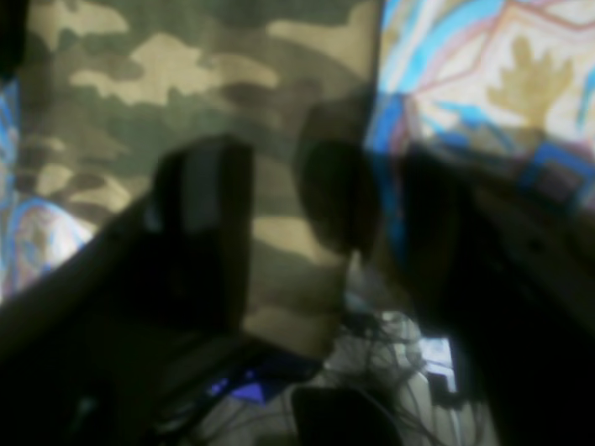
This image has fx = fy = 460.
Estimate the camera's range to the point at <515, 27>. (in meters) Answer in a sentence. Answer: The distance between the lens and the point at <515, 27> is 0.091 m.
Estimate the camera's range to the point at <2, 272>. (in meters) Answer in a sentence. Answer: The distance between the lens and the point at <2, 272> is 0.284 m.
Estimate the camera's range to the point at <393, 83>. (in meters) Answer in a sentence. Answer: The distance between the lens and the point at <393, 83> is 0.097 m.
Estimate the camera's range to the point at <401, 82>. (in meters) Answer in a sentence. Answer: The distance between the lens and the point at <401, 82> is 0.097 m.
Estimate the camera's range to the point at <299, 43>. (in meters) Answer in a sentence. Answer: The distance between the lens and the point at <299, 43> is 0.104 m.
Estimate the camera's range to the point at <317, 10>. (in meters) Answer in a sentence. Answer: The distance between the lens and the point at <317, 10> is 0.100 m.
